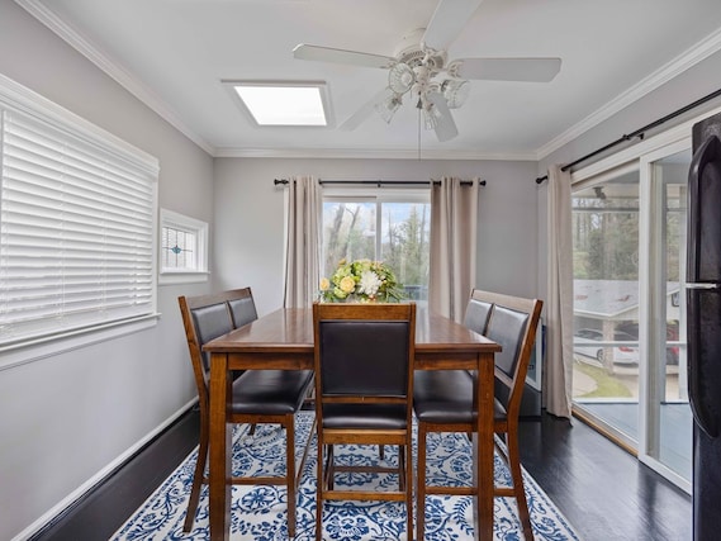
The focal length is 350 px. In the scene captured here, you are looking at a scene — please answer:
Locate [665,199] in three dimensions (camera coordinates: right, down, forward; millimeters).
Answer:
(1967, -457, 2210)

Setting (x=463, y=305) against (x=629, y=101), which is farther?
(x=463, y=305)

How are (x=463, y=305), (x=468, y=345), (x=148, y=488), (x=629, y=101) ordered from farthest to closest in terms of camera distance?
(x=463, y=305), (x=629, y=101), (x=148, y=488), (x=468, y=345)

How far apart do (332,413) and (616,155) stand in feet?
8.61

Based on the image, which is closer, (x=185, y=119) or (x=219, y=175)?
(x=185, y=119)

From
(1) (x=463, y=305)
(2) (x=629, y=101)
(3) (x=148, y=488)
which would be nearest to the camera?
(3) (x=148, y=488)

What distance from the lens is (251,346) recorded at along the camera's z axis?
1.45 m

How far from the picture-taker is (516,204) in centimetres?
359

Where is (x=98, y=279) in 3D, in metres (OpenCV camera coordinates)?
(-1.51, 0.05, 2.03)

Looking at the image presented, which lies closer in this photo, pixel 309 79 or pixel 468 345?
pixel 468 345

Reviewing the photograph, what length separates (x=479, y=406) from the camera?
4.76 ft

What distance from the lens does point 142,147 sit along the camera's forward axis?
7.96 ft

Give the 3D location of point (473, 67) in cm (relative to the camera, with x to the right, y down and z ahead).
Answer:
(51, -92, 156)

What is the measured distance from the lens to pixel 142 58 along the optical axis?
205 centimetres

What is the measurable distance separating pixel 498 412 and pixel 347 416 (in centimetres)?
68

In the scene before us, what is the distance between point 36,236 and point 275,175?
2233 mm

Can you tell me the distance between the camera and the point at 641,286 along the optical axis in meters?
2.30

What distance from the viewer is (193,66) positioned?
6.97 ft

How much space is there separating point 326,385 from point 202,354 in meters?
0.65

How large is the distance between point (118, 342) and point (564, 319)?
3273 mm

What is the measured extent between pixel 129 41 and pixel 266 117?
108 centimetres

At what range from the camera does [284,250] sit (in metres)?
3.57

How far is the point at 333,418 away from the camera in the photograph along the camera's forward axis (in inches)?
57.8
